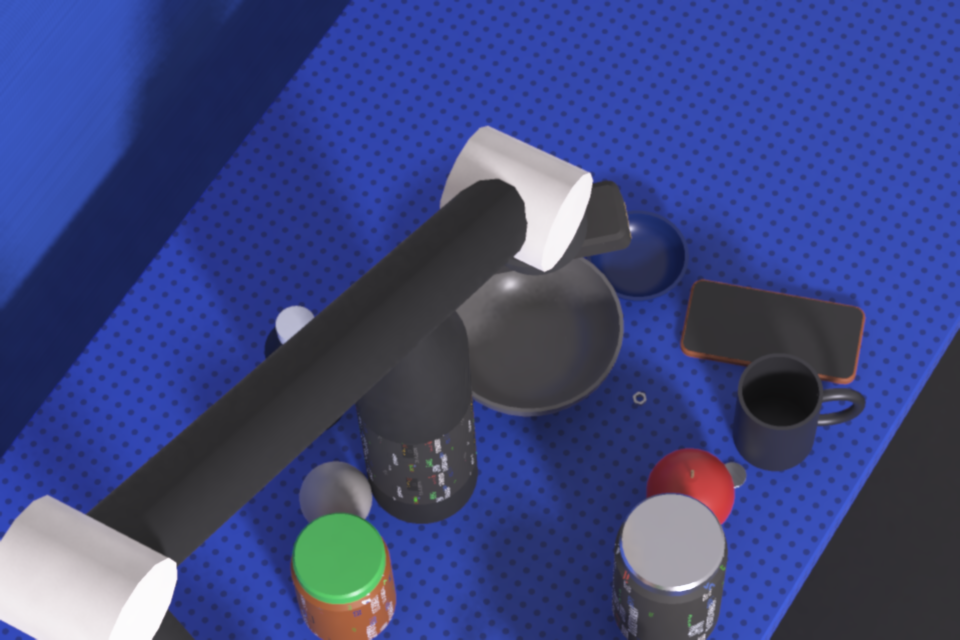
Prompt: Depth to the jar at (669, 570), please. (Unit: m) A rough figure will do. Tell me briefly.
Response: Somewhere near 1.9 m.

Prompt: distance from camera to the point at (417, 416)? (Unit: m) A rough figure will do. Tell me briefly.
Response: Its depth is about 1.9 m.

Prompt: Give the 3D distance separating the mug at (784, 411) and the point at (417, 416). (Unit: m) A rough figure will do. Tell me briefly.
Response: The distance is about 0.4 m.

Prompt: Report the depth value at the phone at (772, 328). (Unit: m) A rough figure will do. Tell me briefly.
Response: Its depth is about 2.2 m.

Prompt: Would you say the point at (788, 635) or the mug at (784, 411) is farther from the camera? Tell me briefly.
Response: It's the point at (788, 635).

